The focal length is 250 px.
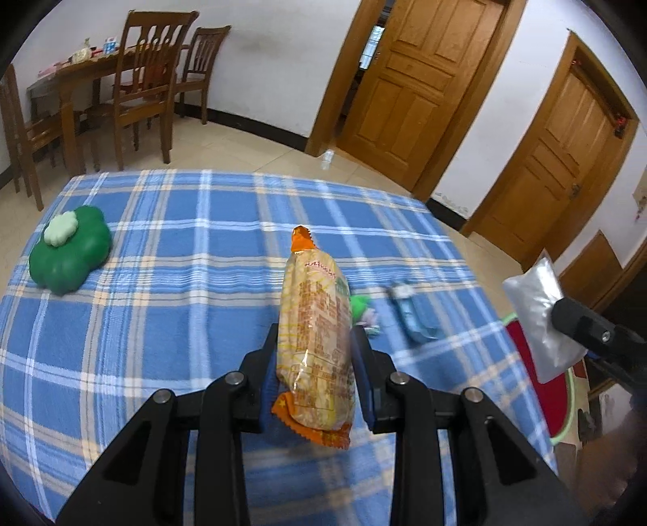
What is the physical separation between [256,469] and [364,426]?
0.246 ft

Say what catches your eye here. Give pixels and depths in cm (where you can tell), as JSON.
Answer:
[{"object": "blue plaid tablecloth", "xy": [162, 324], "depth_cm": 14.2}, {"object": "table", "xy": [94, 68]}, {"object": "small green toy", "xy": [362, 307], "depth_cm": 18.2}]

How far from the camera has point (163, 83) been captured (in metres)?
0.827

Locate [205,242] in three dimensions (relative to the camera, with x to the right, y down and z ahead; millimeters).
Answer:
(-101, -22, 201)

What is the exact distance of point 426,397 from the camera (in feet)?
0.215

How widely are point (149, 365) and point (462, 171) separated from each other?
1.842 metres

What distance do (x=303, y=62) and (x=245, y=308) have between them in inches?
72.43

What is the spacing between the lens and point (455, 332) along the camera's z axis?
218 millimetres

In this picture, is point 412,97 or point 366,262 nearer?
point 366,262

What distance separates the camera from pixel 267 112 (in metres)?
1.633

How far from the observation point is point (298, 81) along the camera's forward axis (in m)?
1.408

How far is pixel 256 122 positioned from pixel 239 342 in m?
2.018

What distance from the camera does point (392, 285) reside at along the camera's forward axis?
23.1 centimetres

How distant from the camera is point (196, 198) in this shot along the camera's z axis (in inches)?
9.34

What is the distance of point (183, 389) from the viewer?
0.121 metres

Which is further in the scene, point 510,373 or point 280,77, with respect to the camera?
point 280,77

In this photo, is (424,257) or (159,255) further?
(424,257)

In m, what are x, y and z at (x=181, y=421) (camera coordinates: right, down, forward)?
(-0.046, 0.050, 0.060)
